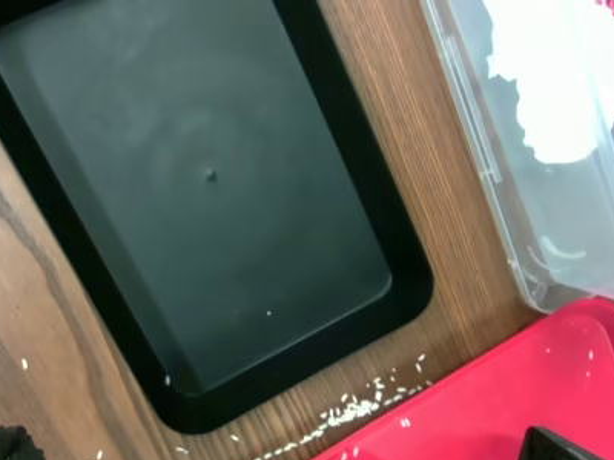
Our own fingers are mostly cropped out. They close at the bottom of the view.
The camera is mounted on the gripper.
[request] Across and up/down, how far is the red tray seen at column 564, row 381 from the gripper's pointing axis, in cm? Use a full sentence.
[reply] The sideways and vertical offset from the gripper's axis to the red tray seen at column 564, row 381 is 22.2 cm to the right and 17.1 cm down.
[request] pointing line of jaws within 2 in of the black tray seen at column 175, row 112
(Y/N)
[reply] N
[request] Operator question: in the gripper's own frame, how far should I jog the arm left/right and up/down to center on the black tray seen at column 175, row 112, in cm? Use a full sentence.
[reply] To center the black tray seen at column 175, row 112 on the tool axis, the gripper moves 6.4 cm to the left and 2.9 cm up.
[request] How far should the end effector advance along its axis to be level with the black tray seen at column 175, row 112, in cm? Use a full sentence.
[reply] Only counting the approach direction, the black tray seen at column 175, row 112 is forward of the fingertip plane by 24.7 cm.
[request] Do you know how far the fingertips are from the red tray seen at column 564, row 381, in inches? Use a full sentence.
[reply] The separation between the fingertips and the red tray seen at column 564, row 381 measures 14.6 in.
